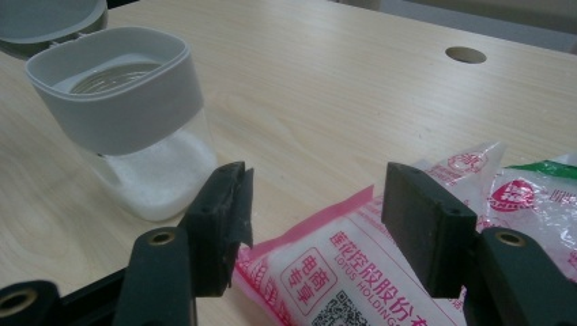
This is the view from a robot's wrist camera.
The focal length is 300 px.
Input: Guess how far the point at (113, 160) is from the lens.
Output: As far as I can tell, the point at (113, 160) is 6.5 inches from the camera.
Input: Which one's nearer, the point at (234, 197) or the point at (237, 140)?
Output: Between the point at (234, 197) and the point at (237, 140), the one that comes first in depth is the point at (234, 197).
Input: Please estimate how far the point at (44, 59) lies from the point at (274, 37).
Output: From the point at (44, 59) to the point at (274, 37) it is 12.3 inches.
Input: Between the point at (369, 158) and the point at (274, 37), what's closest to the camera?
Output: Between the point at (369, 158) and the point at (274, 37), the one closer to the camera is the point at (369, 158).
